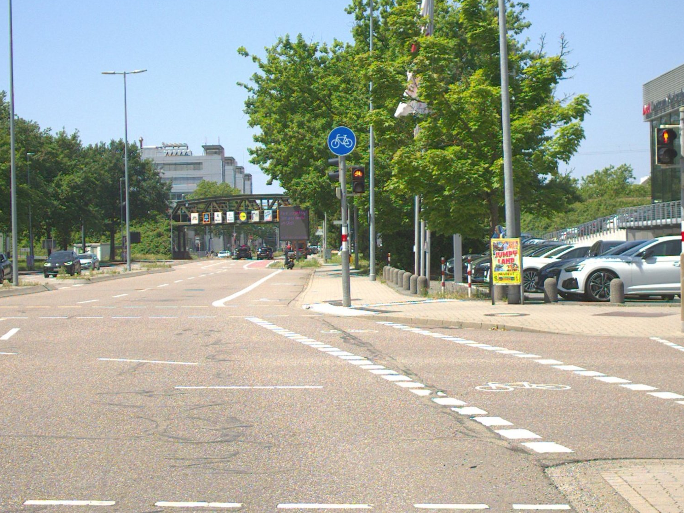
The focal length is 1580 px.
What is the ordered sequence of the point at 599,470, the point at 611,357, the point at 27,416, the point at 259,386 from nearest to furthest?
the point at 599,470 < the point at 27,416 < the point at 259,386 < the point at 611,357

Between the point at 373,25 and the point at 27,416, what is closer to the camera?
the point at 27,416

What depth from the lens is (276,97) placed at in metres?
68.4

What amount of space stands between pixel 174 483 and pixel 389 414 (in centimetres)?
367

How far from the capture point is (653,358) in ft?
59.6

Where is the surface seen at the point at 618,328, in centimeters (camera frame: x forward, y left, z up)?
(2425, -425, -109)

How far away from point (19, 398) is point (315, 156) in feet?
179

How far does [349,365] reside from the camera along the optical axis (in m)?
17.6

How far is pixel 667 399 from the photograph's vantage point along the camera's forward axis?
13.9 metres

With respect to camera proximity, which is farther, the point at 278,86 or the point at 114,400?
the point at 278,86

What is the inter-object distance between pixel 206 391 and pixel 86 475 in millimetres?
5124

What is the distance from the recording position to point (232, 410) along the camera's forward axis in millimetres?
13180

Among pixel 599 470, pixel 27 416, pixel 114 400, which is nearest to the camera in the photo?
pixel 599 470

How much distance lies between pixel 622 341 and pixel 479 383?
6547 mm

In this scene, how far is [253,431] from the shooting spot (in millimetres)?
11828

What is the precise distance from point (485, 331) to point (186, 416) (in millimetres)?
11690

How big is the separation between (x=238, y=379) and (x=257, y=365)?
1.85 m

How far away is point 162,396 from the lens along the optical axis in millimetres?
14265

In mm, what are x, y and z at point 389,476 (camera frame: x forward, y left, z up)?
(9619, -291, -1333)

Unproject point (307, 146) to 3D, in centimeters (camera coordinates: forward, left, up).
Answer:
(6688, 147, 465)

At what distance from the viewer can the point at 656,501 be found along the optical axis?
8706mm

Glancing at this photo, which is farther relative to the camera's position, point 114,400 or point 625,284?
point 625,284

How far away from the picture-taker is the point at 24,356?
19.0 m
